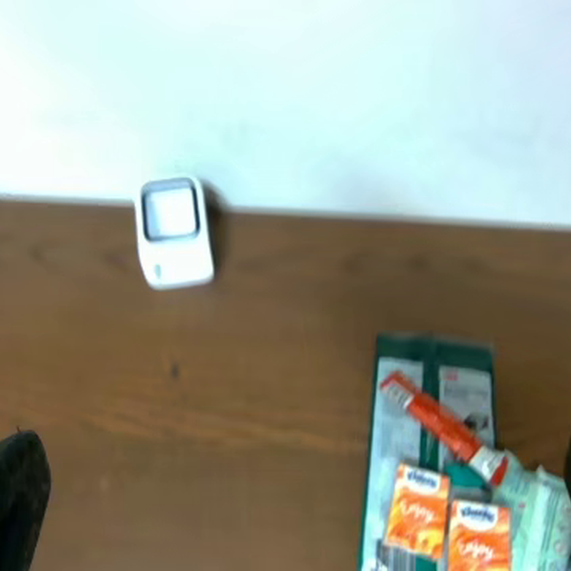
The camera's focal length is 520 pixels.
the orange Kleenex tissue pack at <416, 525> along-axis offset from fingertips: 26.3 centimetres
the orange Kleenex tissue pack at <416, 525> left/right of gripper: right
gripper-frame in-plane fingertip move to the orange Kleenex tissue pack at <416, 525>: 10.7 centimetres right and 32.5 centimetres down
